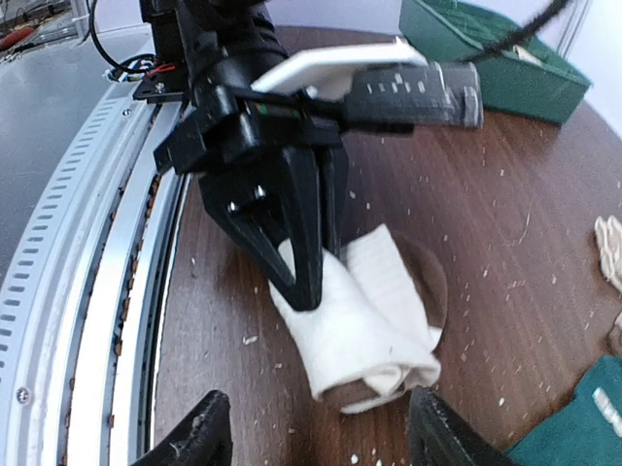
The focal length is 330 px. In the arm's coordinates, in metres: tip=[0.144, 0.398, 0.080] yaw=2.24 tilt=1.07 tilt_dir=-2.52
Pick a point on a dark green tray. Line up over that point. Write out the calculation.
Dark green tray: at (448, 29)
Going straight down, the gripper lands at: (310, 424)
Error right in the picture ≈ 0.172 m
Error up in the picture ≈ 0.392 m
Picture right, in the arm's axes = (cos(yaw), sin(yaw)) = (cos(2.24), sin(2.24)) = (-0.620, 0.784)
Picture up, in the arm's axes = (-sin(yaw), cos(yaw)) = (-0.784, -0.620)
Move = error right * picture right + error up * picture up = 0.172 * (-0.620, 0.784) + 0.392 * (-0.784, -0.620) = (-0.414, -0.108) m
New position = tip + move = (0.144, 0.398) + (-0.414, -0.108) = (-0.270, 0.290) m
Distance to move = sqrt((-0.414)^2 + (-0.108)^2) = 0.428 m
Already lined up (within 0.02 m)? 0.428 >= 0.02, so no
